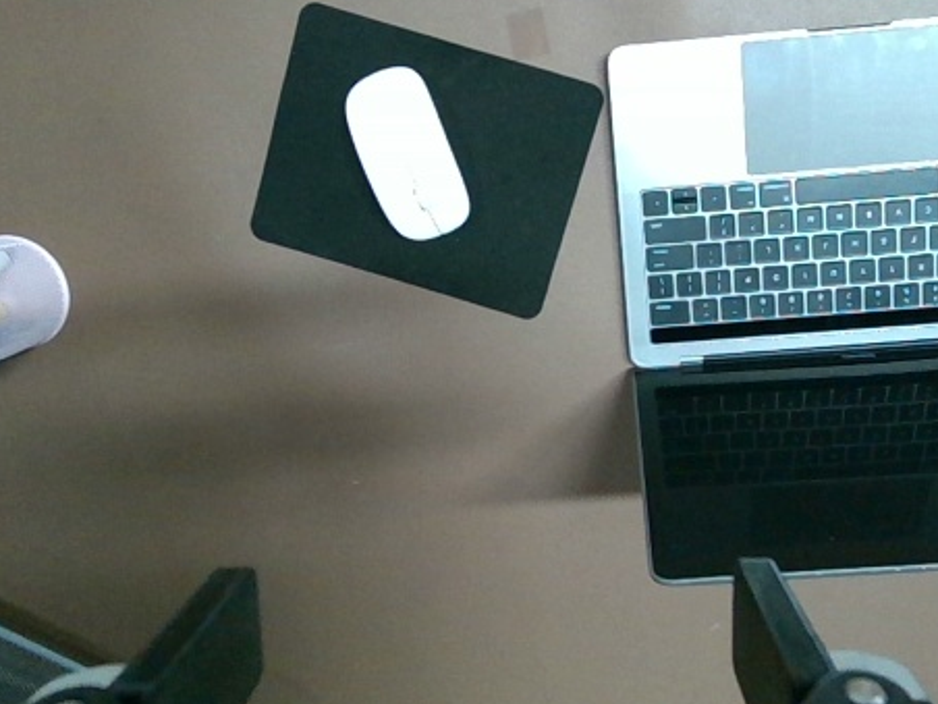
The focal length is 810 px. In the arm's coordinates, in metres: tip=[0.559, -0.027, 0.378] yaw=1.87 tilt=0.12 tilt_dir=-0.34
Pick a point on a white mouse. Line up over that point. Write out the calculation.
White mouse: at (395, 127)
Going straight down, the gripper lands at: (577, 264)
Gap right in the picture ≈ -0.112 m
Gap up in the picture ≈ 0.093 m
Picture right, in the arm's axes = (cos(yaw), sin(yaw)) = (cos(1.87), sin(1.87)) = (-0.295, 0.956)
Picture up, in the arm's axes = (-sin(yaw), cos(yaw)) = (-0.956, -0.295)
Move = gap right * picture right + gap up * picture up = -0.112 * (-0.295, 0.956) + 0.093 * (-0.956, -0.295) = (-0.056, -0.135) m
New position = tip + move = (0.559, -0.027) + (-0.056, -0.135) = (0.503, -0.162) m
Distance to move = sqrt((-0.056)^2 + (-0.135)^2) = 0.146 m
Lined up before the move (within 0.02 m)? 0.146 >= 0.02, so no
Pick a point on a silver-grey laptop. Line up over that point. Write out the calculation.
Silver-grey laptop: at (866, 190)
Going straight down, the gripper lands at: (577, 264)
Gap right in the picture ≈ 0.187 m
Gap up in the picture ≈ 0.047 m
Picture right, in the arm's axes = (cos(yaw), sin(yaw)) = (cos(1.87), sin(1.87)) = (-0.295, 0.956)
Picture up, in the arm's axes = (-sin(yaw), cos(yaw)) = (-0.956, -0.295)
Move = gap right * picture right + gap up * picture up = 0.187 * (-0.295, 0.956) + 0.047 * (-0.956, -0.295) = (-0.100, 0.165) m
New position = tip + move = (0.559, -0.027) + (-0.100, 0.165) = (0.459, 0.138) m
Distance to move = sqrt((-0.100)^2 + 0.165^2) = 0.193 m
Lined up before the move (within 0.02 m)? 0.193 >= 0.02, so no
